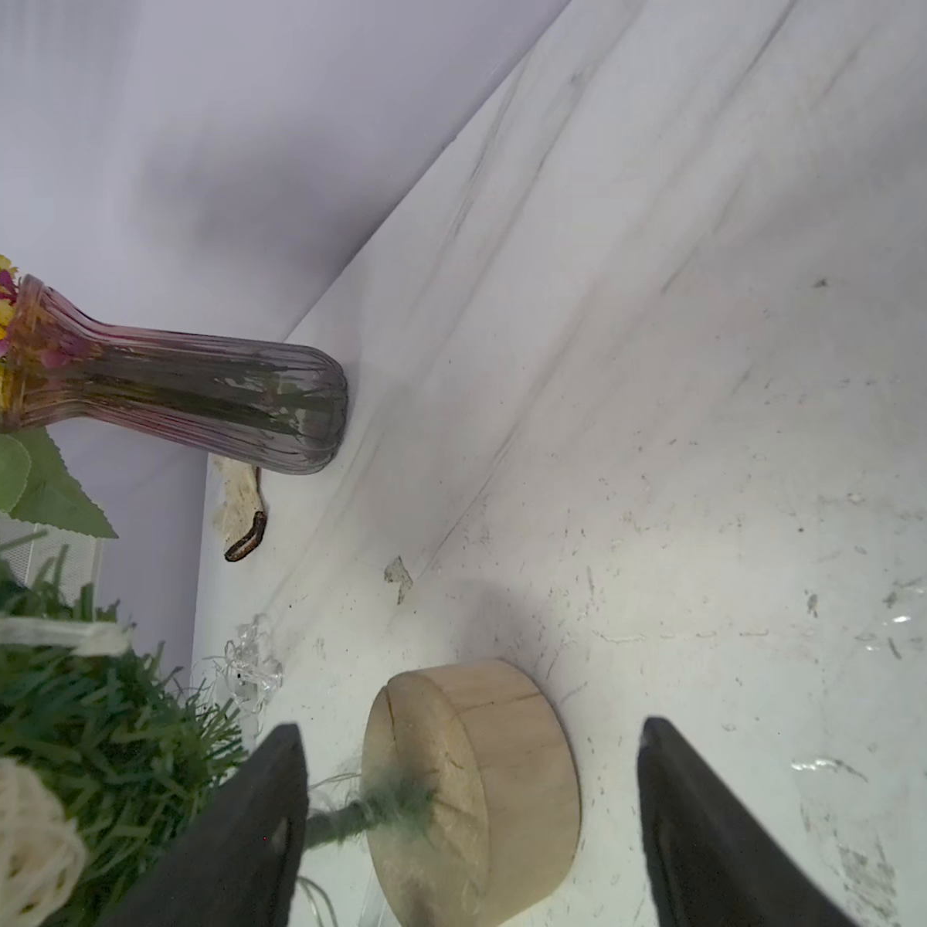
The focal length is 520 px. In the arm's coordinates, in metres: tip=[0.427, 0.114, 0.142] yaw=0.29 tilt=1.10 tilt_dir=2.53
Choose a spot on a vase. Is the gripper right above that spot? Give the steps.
Vase: pixel (249, 400)
Going straight down, the gripper lands at: (759, 701)
Offset right in the image ~ -0.300 m
Offset up in the image ~ 0.172 m
Image right, in the arm's axes = (cos(yaw), sin(yaw)) = (cos(0.29), sin(0.29)) = (0.958, 0.286)
Image up, in the arm's axes = (-sin(yaw), cos(yaw)) = (-0.286, 0.958)
Move = offset right * image right + offset up * image up = -0.300 * (0.958, 0.286) + 0.172 * (-0.286, 0.958) = (-0.337, 0.079) m
Target = tip + move = (0.427, 0.114) + (-0.337, 0.079) = (0.090, 0.193) m
Distance to move = sqrt((-0.337)**2 + 0.079**2) = 0.346 m
Lined up (within 0.02 m)? 0.346 >= 0.02, so no
